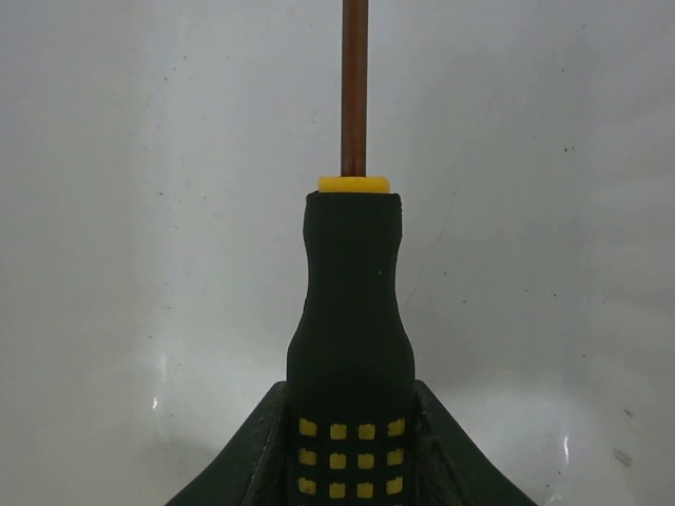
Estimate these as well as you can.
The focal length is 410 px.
depth to the small screwdriver at column 351, row 316 (m): 0.071
point column 110, row 440 depth beyond point column 610, row 280 (m): 0.034
point column 322, row 134 camera range (m): 0.126
direct distance point column 531, row 187–the small screwdriver at column 351, row 316 (m): 0.075
measured depth of point column 211, row 142 (m): 0.133
viewer distance to point column 24, row 119 (m): 0.150
